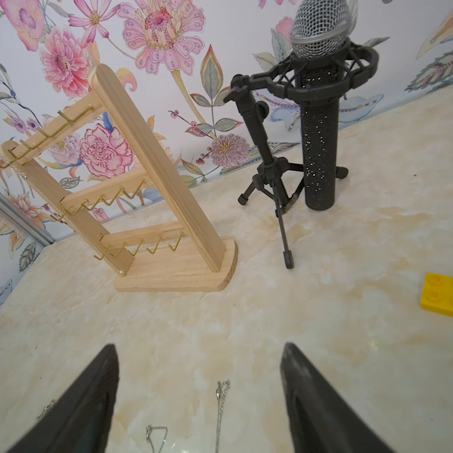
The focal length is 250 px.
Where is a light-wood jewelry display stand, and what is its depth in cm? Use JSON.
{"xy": [193, 266], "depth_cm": 40.7}
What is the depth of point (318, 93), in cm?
22.7
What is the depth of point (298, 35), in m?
0.229
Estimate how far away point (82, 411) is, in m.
0.070
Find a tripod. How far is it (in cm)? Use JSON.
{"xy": [253, 110], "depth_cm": 29.2}
